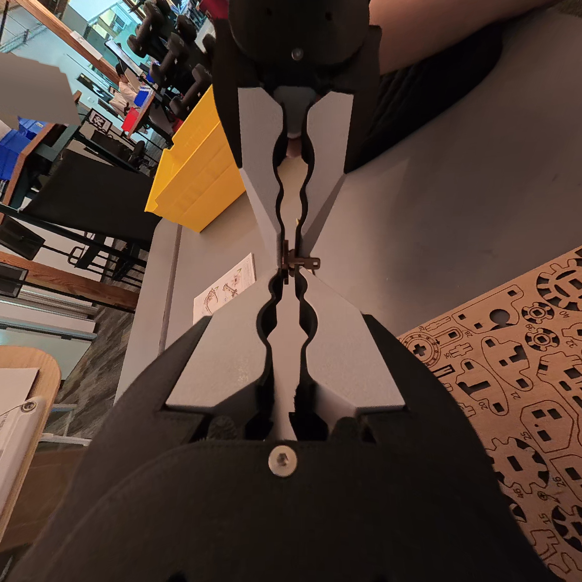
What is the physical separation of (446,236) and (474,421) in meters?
0.13

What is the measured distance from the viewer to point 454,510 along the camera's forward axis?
0.04 m

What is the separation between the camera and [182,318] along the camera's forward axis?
0.42 metres

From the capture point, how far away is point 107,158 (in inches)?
105.35

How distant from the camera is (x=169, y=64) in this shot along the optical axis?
2.605 ft

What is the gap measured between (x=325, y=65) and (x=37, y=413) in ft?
1.38

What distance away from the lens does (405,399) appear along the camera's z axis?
0.215ft

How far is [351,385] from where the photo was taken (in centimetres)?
6.9

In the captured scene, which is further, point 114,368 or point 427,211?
point 114,368

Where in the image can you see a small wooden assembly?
(296, 261)

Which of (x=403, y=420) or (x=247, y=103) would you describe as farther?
(x=247, y=103)

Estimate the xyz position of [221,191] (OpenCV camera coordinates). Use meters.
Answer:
(-0.123, -0.175, 0.430)

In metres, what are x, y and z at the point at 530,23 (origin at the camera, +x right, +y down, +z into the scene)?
(0.202, -0.225, 0.206)

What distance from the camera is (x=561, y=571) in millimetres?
103

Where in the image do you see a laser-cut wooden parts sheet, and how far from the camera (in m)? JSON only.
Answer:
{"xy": [519, 378], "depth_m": 0.132}

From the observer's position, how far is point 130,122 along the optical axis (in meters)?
3.54

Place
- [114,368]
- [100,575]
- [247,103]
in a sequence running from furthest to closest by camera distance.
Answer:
[114,368] → [247,103] → [100,575]

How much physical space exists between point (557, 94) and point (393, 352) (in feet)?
0.80

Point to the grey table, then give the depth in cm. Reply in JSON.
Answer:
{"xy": [425, 220], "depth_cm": 20.2}

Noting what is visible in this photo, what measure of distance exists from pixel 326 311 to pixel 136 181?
48.43 inches
